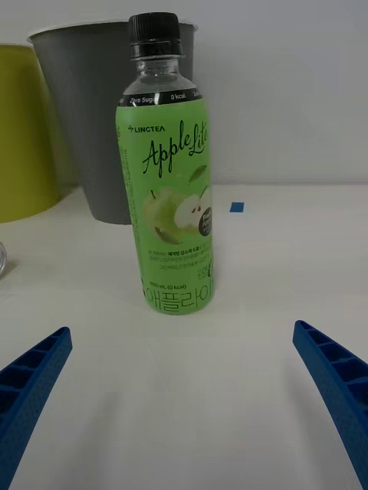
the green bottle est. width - 0.06 metres.
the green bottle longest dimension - 0.20 metres.
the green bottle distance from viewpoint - 0.19 metres.
